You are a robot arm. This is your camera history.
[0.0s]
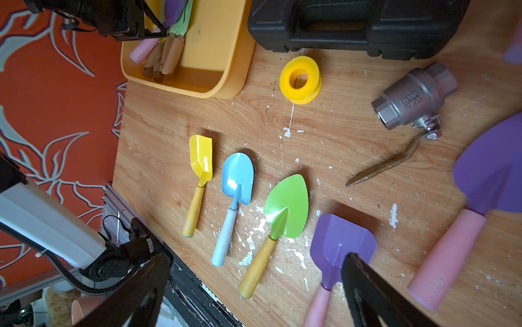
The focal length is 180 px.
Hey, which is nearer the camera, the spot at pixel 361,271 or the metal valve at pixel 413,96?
The spot at pixel 361,271

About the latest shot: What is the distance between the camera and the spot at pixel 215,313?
About 39.1 cm

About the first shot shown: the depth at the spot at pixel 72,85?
About 51.5 cm

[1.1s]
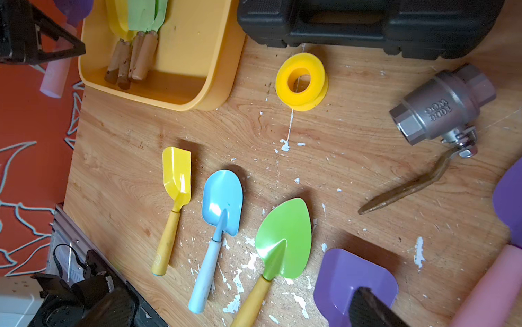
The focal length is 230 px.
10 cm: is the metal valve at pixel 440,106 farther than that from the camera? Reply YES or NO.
YES

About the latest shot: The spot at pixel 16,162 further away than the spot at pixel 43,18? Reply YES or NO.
YES

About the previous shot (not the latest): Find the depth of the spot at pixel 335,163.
About 26.4 cm

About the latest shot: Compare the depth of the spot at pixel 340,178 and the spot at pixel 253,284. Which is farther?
The spot at pixel 253,284

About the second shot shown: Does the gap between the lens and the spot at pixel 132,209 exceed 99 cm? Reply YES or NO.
NO

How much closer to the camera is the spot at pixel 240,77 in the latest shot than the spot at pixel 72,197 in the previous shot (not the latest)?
24.8 cm

